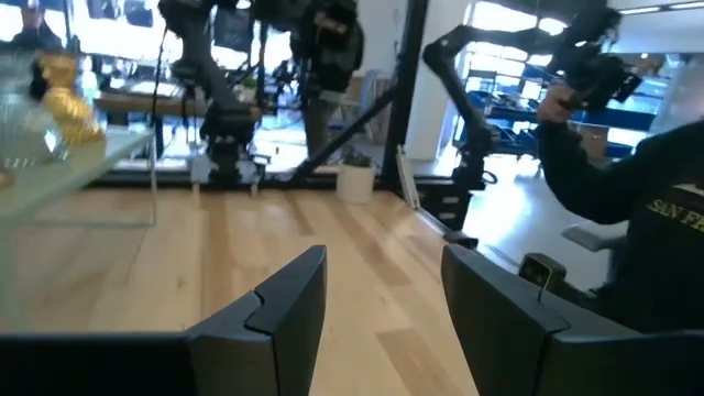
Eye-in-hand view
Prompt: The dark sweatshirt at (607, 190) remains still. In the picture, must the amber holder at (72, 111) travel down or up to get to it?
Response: Down

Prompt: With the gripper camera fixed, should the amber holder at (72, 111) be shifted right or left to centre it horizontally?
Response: Right

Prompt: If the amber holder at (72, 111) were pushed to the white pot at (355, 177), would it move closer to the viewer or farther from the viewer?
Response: Farther

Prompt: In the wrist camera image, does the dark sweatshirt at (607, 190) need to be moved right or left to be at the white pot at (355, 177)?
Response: Left

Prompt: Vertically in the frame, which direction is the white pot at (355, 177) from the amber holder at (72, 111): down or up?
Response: Down

